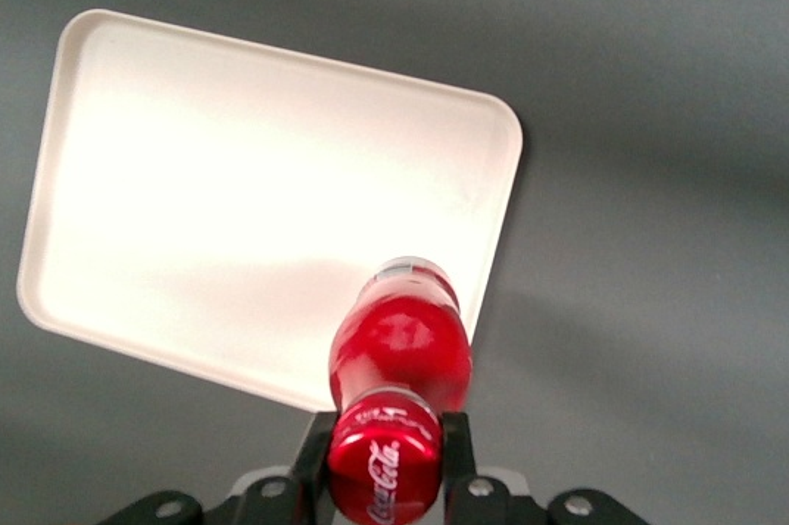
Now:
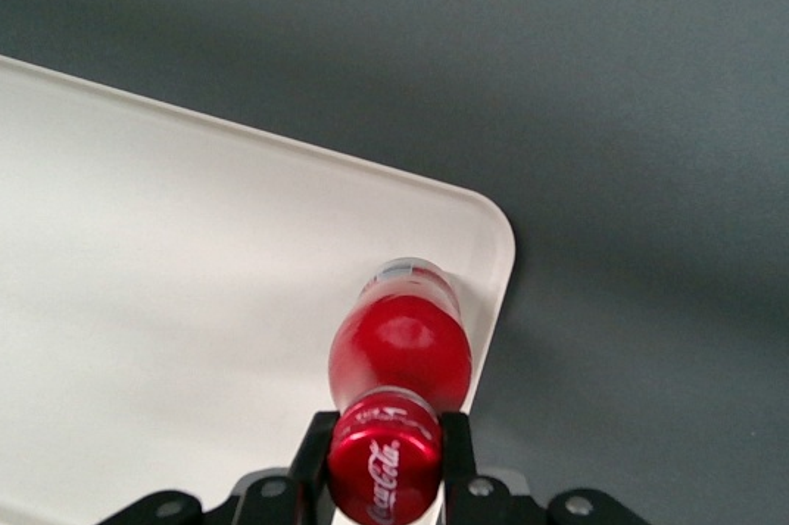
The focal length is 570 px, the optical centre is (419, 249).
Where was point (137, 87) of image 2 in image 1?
[224, 30]
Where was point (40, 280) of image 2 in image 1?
[165, 184]
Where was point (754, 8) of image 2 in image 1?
out of view
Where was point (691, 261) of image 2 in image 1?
[666, 141]
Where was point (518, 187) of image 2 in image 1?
[525, 89]
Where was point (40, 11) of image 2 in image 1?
out of view
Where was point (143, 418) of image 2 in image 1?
[248, 283]
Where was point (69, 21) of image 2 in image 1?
out of view
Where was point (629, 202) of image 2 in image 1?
[615, 96]
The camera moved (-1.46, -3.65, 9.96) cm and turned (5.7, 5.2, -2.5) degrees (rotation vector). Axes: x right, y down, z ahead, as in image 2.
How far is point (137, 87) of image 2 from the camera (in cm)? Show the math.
In image 1: (224, 30)
Lens distortion: small
Corrected for the turn = (224, 30) rotated by (-5.7, -5.2, 2.5) degrees = (181, 77)
Shift in x = 181 - 137 = 44 px
Pixels from centre = 181 - 419 = -238 px
Depth = (focal length * move right - pixels from centre * move ahead) / shift = (570 * (-1.46) - (-238) * 9.96) / 44 = (-832.2 - (-2370.48)) / 44 = 1538.28 / 44 = 35.0 cm
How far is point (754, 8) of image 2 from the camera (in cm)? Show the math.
In image 1: out of view, so can't triangulate
Estimated depth: about 33.0 cm
